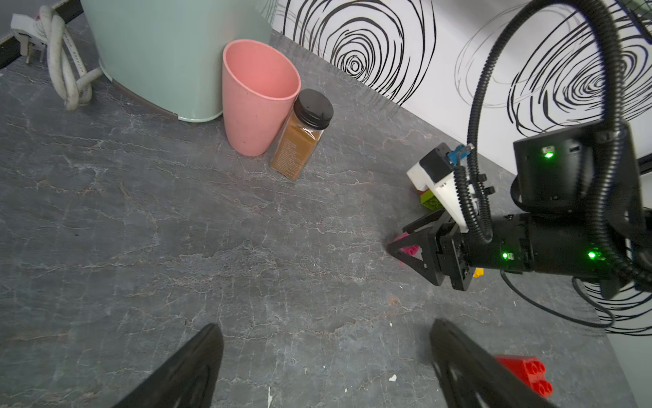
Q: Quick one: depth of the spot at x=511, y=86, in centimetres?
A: 50.5 centimetres
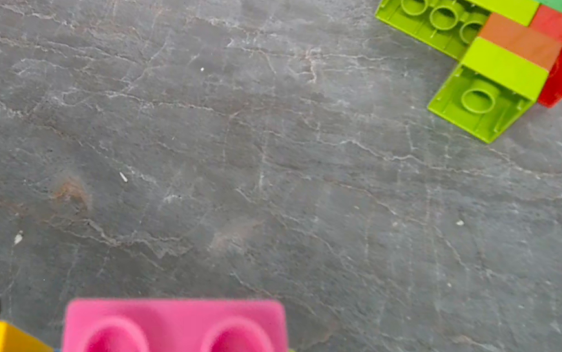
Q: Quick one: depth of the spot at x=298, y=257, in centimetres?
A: 19.3 centimetres
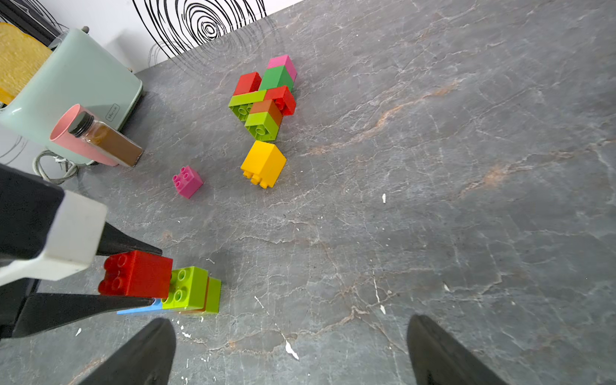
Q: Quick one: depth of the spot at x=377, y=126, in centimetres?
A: 27.9 centimetres
